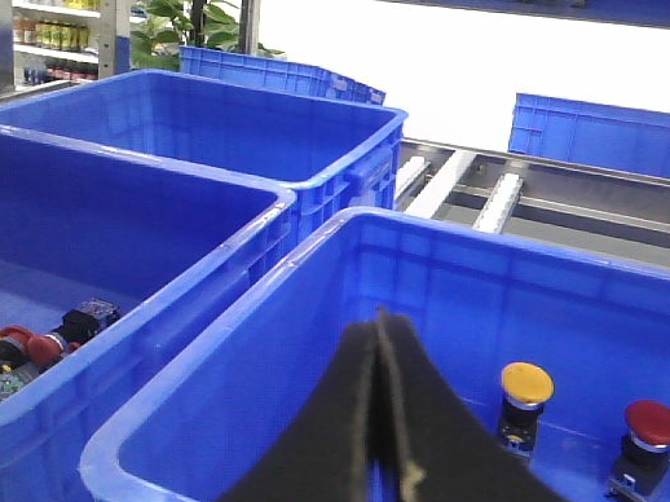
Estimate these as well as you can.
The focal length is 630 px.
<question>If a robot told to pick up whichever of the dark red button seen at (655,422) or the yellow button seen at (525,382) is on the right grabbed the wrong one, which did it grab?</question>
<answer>The yellow button.</answer>
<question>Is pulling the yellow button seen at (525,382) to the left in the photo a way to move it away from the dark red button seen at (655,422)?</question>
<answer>Yes.</answer>
